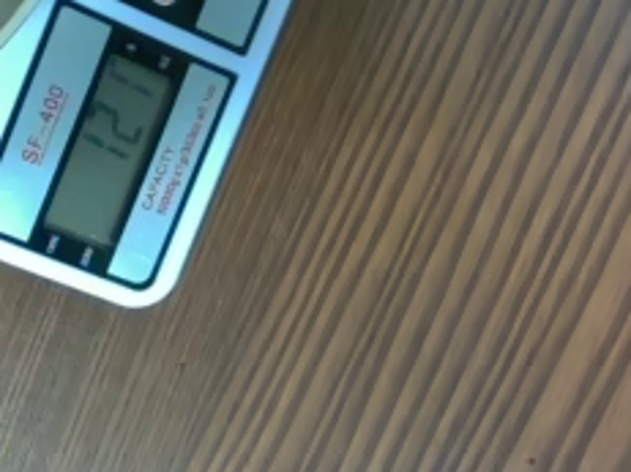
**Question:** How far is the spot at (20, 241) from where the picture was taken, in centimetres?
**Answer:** 24.0 centimetres

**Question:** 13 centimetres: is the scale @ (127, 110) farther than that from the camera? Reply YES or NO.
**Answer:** YES

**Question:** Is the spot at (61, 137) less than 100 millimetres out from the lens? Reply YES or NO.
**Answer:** NO

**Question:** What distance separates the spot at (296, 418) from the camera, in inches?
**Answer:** 11.3 inches

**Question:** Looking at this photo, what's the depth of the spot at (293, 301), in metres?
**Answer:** 0.284 metres

